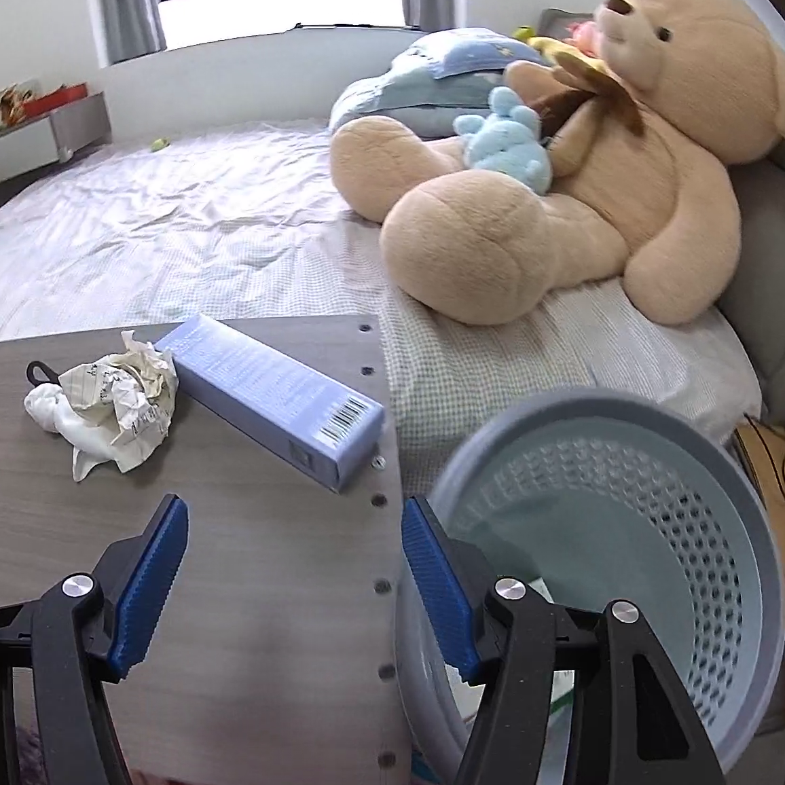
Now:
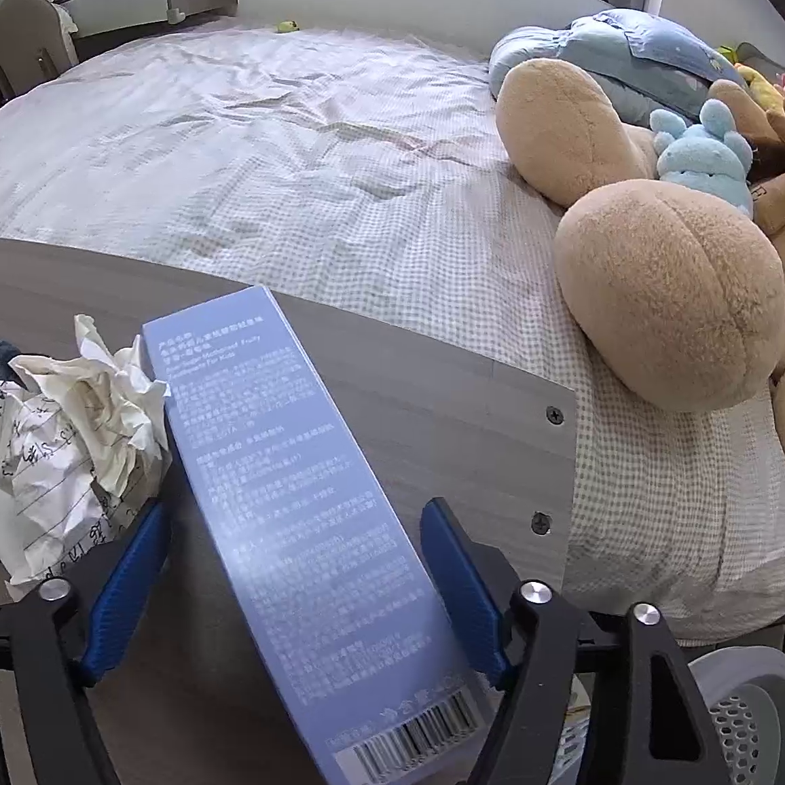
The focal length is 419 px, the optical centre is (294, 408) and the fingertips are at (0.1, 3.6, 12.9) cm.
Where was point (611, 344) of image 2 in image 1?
[430, 297]
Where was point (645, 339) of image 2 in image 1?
[440, 280]
